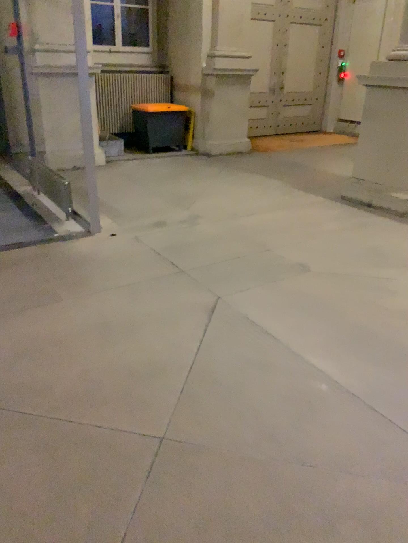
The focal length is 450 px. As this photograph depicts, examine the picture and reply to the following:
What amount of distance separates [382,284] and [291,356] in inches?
47.3

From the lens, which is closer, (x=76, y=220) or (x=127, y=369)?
(x=127, y=369)

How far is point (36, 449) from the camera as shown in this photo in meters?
1.77

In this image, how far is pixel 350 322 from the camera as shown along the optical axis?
272 centimetres

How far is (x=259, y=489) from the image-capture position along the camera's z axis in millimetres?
1632

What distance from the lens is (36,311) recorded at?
8.93 feet

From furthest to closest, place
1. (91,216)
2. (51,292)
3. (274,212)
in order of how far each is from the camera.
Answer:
(274,212) > (91,216) > (51,292)

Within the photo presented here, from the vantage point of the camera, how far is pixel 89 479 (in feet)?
5.42

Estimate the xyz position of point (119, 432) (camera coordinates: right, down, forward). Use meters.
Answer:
(-0.35, 0.69, 1.86)

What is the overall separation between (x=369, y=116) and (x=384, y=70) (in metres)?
0.46

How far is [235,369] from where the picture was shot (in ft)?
7.45

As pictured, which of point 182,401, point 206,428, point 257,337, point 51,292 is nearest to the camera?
point 206,428

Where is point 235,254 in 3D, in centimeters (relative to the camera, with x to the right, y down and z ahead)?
(26, -9, 362)

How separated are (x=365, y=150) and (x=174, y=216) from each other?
88.4 inches

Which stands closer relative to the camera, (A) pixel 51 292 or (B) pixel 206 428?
(B) pixel 206 428

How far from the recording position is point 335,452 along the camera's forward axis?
5.91 ft

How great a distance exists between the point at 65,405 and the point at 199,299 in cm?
117

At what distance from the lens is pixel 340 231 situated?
418 cm

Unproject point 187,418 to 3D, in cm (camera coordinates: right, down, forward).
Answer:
(-7, 66, 195)

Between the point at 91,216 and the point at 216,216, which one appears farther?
the point at 216,216

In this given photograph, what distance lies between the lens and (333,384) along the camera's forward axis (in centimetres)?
218

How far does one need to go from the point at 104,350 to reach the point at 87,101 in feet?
7.09

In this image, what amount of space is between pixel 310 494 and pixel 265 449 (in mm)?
241
